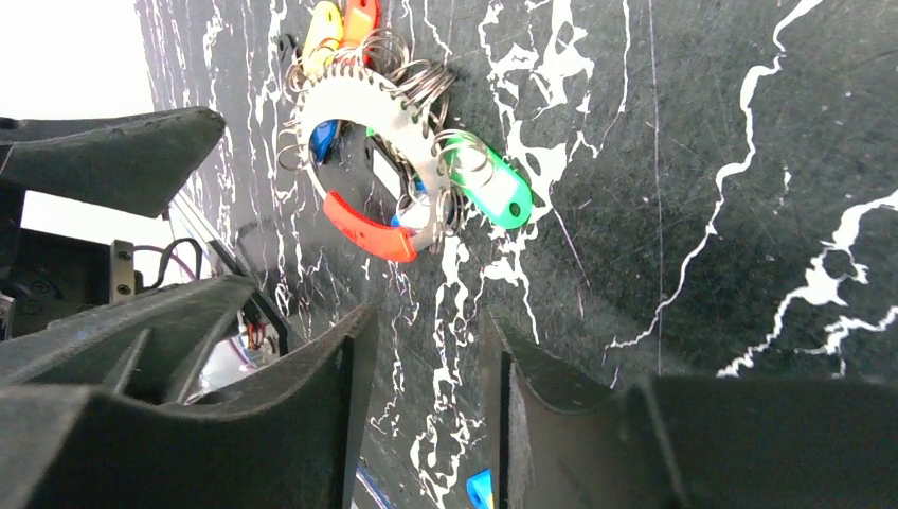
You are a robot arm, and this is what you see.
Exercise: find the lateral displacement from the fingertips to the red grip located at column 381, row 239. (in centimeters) 2.5 centimeters to the left
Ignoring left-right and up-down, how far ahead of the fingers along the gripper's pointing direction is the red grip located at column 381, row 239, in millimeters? 75 millimeters
